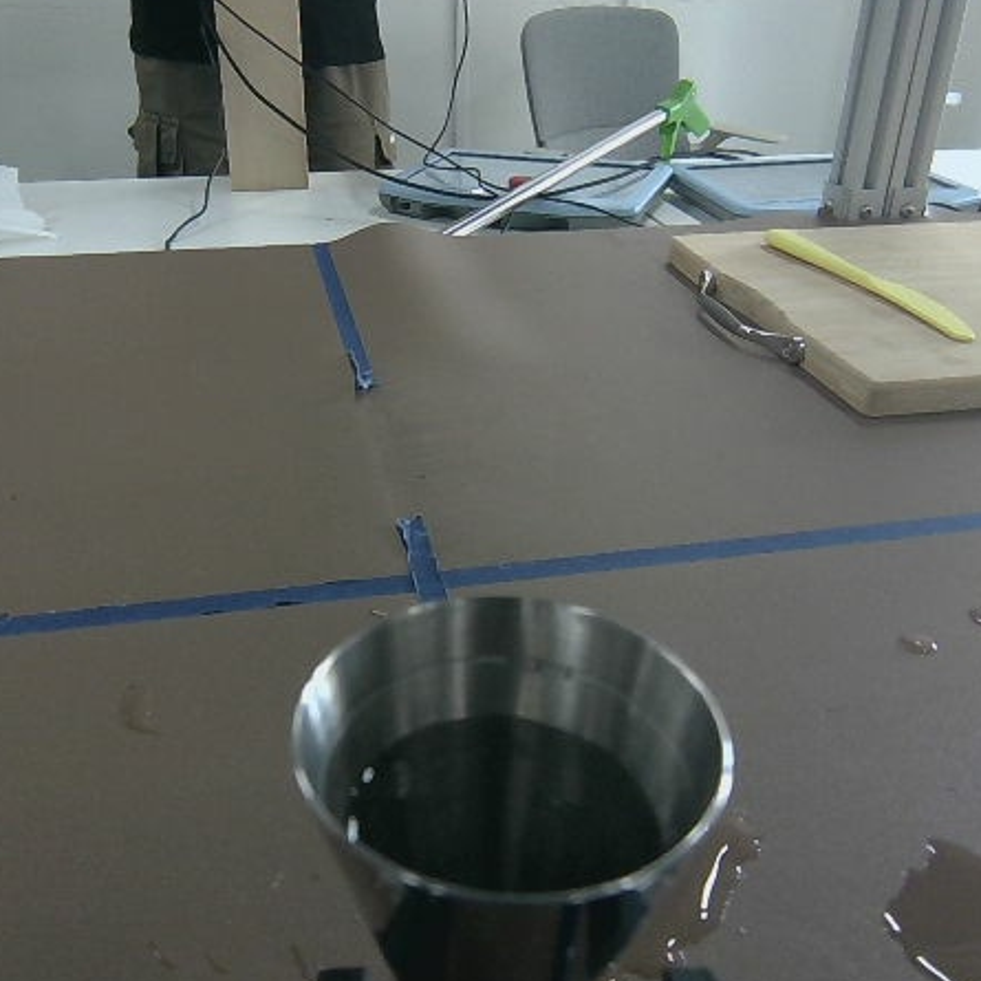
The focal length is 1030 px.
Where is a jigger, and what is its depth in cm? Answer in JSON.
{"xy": [514, 763], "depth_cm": 14.1}
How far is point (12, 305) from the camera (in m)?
0.578
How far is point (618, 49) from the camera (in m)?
2.194
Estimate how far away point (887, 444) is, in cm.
43.1
